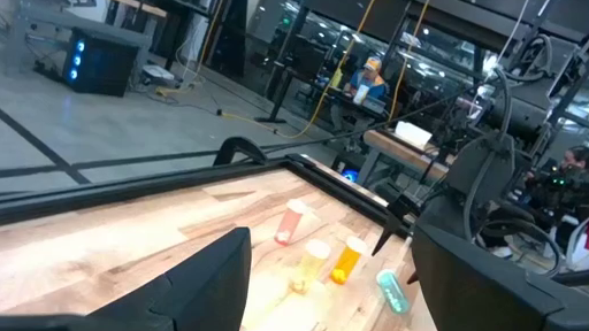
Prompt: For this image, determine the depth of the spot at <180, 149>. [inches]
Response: 101.1 in.

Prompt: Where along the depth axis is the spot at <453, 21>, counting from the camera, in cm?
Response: 382.9 cm.

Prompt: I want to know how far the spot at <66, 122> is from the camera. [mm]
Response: 2225 mm.

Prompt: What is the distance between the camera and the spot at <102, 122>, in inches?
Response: 96.4 in.

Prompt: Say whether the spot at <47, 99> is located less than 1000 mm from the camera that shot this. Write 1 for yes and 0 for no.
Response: 0

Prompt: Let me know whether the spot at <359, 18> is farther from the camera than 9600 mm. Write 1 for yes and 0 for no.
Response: 0

